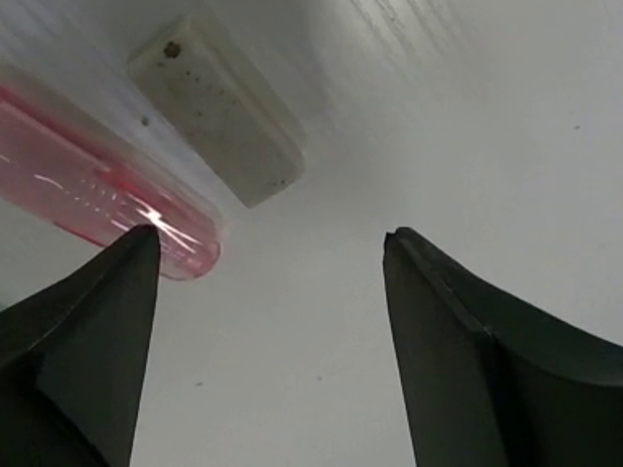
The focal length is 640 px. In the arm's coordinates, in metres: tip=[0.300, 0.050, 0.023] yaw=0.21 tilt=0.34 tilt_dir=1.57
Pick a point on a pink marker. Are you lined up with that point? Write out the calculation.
Pink marker: at (62, 167)
Where the gripper would land: (261, 168)
Gap right in the image ≈ -0.054 m
Gap up in the image ≈ 0.001 m
Image right, in the arm's axes = (cos(yaw), sin(yaw)) = (cos(0.21), sin(0.21)) = (0.978, 0.208)
Image up, in the arm's axes = (-sin(yaw), cos(yaw)) = (-0.208, 0.978)
Move = gap right × image right + gap up × image up = -0.054 × (0.978, 0.208) + 0.001 × (-0.208, 0.978) = (-0.053, -0.010) m
New position = tip + move = (0.300, 0.050) + (-0.053, -0.010) = (0.247, 0.040) m
Distance to move = √((-0.053)² + (-0.010)²) = 0.054 m
Lined up (within 0.02 m)? 0.054 ≥ 0.02, so no
